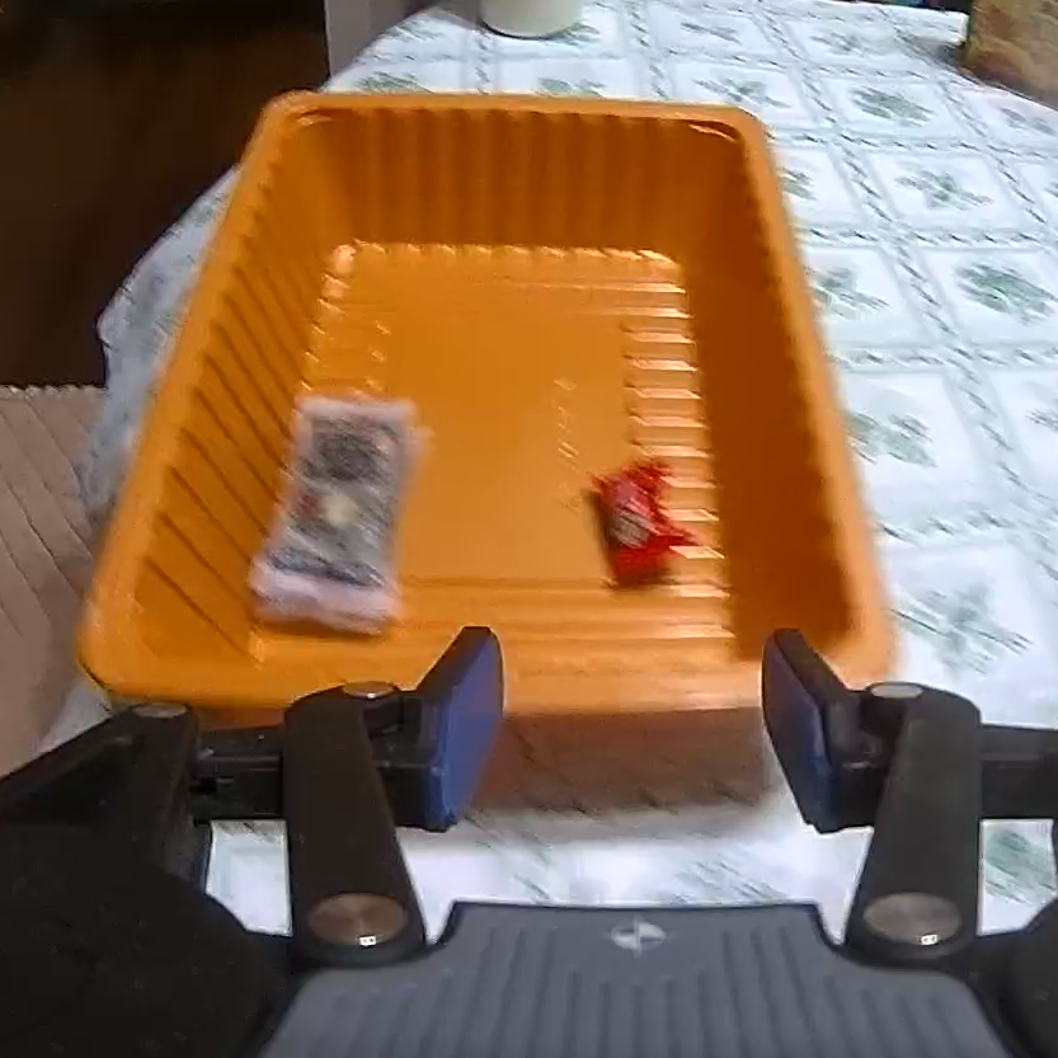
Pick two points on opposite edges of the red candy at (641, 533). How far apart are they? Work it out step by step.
Actual span ≈ 3.9 cm
Opposite edges: (616, 472), (661, 579)
Span in the image = √((661 - 616)² + (579 - 472)²) = 116 px
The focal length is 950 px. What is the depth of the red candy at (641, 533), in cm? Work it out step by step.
Depth = focal length · actual span / span in the image = 950 · 3.9 / 116 = 31.9 cm
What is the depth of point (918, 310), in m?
0.423
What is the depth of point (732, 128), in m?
0.390
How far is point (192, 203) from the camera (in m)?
1.578
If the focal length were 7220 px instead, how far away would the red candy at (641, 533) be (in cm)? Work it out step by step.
Depth = focal length · actual span / span in the image = 7220 · 3.9 / 116 = 242.7 cm
